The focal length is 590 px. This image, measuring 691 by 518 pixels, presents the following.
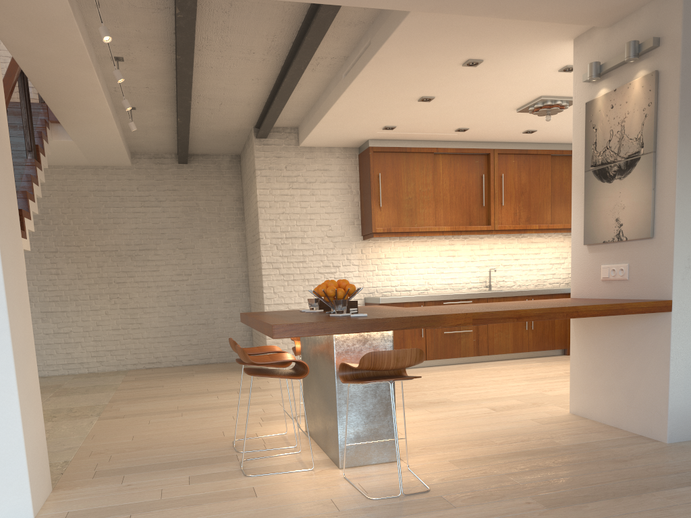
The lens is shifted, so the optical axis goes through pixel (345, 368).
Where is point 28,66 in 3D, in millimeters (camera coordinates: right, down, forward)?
(-2432, -2316, 4507)

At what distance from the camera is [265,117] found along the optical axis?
21.7 ft

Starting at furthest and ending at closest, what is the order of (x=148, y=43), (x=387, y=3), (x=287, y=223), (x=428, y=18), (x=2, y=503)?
(x=287, y=223) > (x=148, y=43) > (x=428, y=18) > (x=387, y=3) > (x=2, y=503)

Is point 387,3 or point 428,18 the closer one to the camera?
point 387,3

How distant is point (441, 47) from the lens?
172 inches

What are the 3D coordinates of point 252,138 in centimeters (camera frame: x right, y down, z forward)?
(-115, -283, 724)

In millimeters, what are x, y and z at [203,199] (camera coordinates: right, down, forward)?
(-2061, -2457, 8534)

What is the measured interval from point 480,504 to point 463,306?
156 cm

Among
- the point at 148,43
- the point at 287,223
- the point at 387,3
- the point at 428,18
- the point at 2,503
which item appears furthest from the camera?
the point at 287,223

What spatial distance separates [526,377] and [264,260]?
3452mm

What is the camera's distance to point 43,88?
5.00 meters

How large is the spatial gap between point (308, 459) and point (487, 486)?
46.4 inches

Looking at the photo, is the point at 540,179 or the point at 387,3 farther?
the point at 540,179

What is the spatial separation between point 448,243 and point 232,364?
354 centimetres

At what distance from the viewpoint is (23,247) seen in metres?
5.02

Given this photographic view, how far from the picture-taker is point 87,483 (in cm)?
349

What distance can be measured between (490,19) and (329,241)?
3.87 metres

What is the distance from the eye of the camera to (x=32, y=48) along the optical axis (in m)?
4.18

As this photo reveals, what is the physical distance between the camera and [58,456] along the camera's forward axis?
4108 millimetres

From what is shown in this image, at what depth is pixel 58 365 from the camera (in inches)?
327

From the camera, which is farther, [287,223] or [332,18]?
[287,223]

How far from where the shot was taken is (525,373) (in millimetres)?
6724

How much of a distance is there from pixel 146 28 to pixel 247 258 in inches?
178
